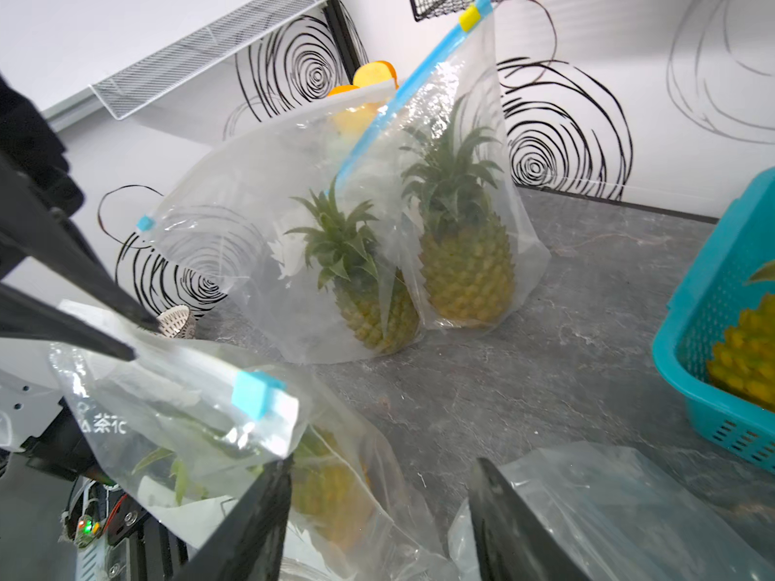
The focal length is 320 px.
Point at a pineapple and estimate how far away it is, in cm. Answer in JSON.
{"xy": [467, 269], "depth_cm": 35.5}
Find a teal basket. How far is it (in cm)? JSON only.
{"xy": [751, 238], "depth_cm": 28.2}
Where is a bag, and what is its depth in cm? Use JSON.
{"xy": [628, 525], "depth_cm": 25.6}
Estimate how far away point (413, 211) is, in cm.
32.7
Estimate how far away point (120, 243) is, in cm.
64.4
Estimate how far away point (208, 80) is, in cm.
63.8
